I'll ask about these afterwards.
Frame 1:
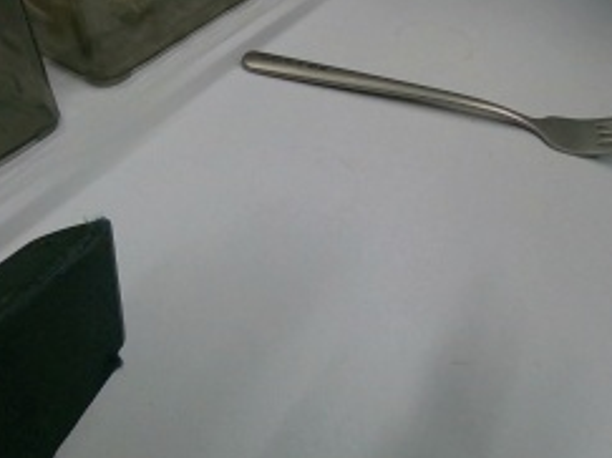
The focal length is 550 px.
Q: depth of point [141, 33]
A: 23.0 cm
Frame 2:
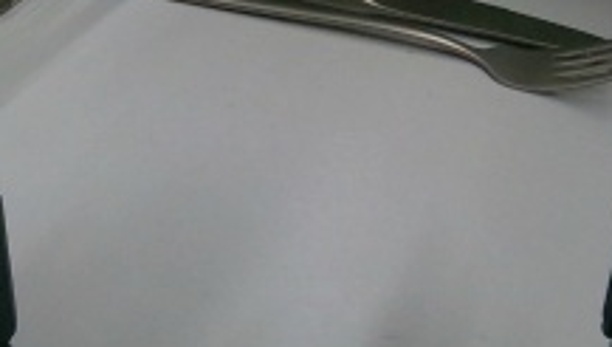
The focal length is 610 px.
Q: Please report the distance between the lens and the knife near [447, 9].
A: 24.3 cm
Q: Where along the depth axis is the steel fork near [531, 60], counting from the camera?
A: 23.2 cm
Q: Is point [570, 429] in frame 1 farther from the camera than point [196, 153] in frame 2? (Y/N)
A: N
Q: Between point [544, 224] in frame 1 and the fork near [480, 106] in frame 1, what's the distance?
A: 6.4 cm
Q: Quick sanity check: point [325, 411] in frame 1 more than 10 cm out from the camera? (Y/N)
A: Y
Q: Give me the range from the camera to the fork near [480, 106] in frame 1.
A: 23.0 cm
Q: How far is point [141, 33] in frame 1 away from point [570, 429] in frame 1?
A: 21.3 cm
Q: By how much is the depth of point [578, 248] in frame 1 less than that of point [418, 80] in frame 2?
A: 3.4 cm
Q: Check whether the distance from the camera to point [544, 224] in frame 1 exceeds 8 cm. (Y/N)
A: Y
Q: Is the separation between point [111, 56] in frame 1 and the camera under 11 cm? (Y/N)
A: N
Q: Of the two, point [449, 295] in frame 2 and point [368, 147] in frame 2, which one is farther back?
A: Point [368, 147] in frame 2
